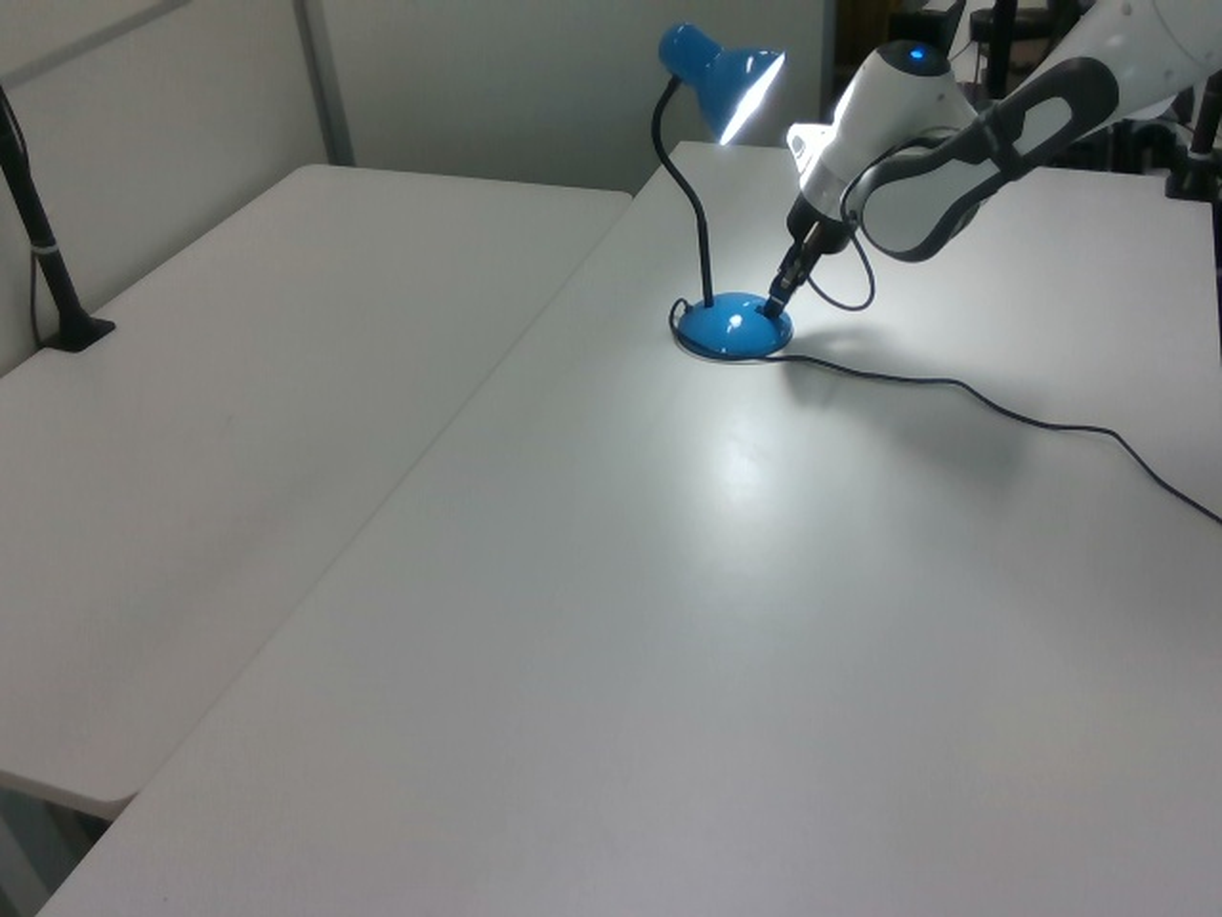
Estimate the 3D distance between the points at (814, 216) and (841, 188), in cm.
5.4
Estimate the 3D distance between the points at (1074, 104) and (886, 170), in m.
0.175
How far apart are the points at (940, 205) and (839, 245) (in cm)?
21.9
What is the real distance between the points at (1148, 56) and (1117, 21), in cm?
3.7
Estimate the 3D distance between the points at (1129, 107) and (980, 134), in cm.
11.8
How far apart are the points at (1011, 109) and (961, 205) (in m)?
0.093
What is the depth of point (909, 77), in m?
1.089
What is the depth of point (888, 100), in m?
1.106
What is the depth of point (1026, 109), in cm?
97.5
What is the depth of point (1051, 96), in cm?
96.0
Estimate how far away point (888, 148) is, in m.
1.143
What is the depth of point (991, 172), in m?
1.013
